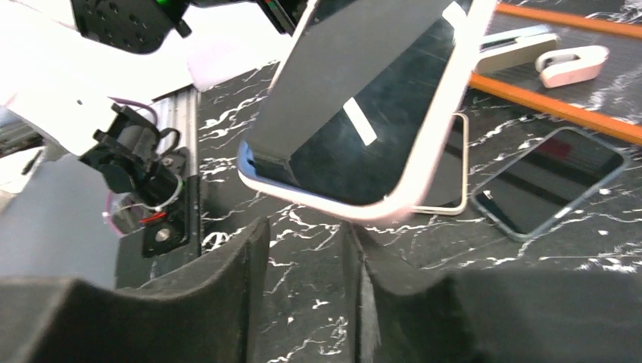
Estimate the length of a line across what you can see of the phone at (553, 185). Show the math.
Actual size: about 8.0 cm
Edges: (528, 150), (571, 209)
Size in the image = sqrt((571 - 528)^2 + (209 - 150)^2) = 73 px
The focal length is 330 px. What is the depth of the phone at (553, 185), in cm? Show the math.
Distance from the camera = focal length * actual size / size in the image = 330 * 8.0 / 73 = 36.2 cm
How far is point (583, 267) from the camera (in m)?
0.295
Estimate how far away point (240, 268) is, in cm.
9.2
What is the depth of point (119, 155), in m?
0.392
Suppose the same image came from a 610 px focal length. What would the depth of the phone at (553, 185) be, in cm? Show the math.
Distance from the camera = focal length * actual size / size in the image = 610 * 8.0 / 73 = 66.8 cm
